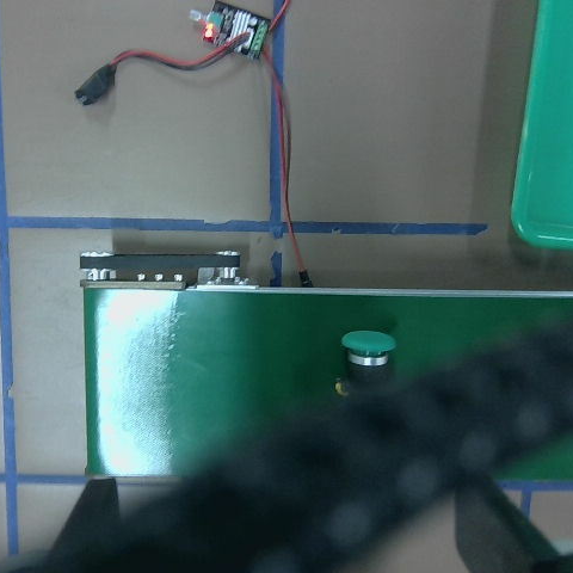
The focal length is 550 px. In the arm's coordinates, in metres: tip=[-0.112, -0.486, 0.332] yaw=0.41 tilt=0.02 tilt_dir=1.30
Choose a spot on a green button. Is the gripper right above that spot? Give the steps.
Green button: at (363, 343)
Where the gripper would land: (281, 487)
Error right in the picture: about 0.080 m
Error up in the picture: about -0.009 m (as if seen from straight overhead; perspective puts the point's pixel above the landing spot)
Picture right, in the arm's axes = (cos(yaw), sin(yaw)) = (cos(0.41), sin(0.41)) = (0.917, 0.399)
Picture up, in the arm's axes = (-sin(yaw), cos(yaw)) = (-0.399, 0.917)
Move = error right * picture right + error up * picture up = 0.080 * (0.917, 0.399) + (-0.009) * (-0.399, 0.917) = (0.077, 0.024) m
Target = tip + move = (-0.112, -0.486) + (0.077, 0.024) = (-0.035, -0.462) m
Length of the move = sqrt(0.077^2 + 0.024^2) = 0.081 m
Lined up (within 0.02 m)? 0.081 >= 0.02, so no
